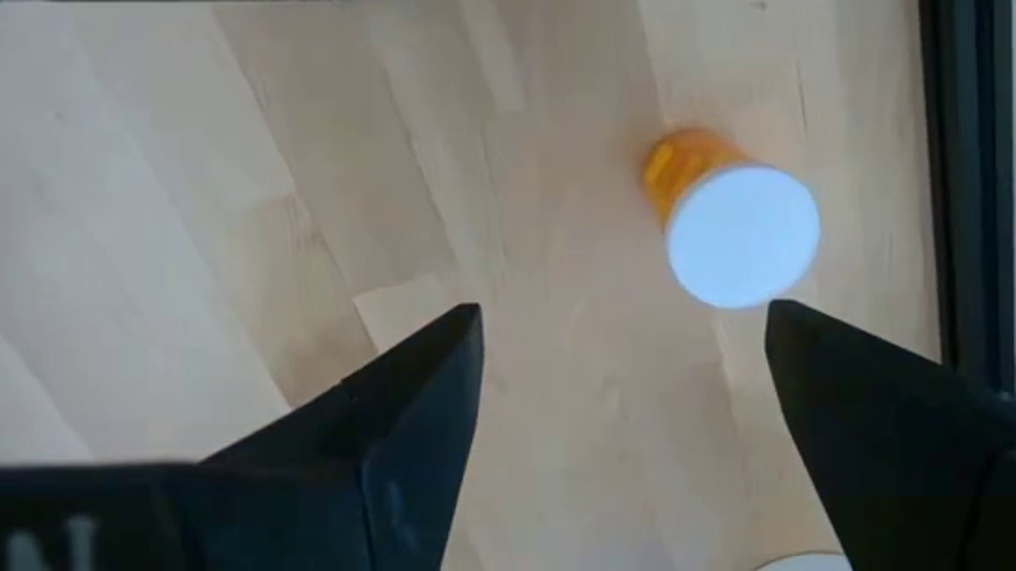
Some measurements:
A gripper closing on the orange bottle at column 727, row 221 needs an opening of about 4.1 cm.
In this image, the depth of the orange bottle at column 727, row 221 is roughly 17.3 cm.
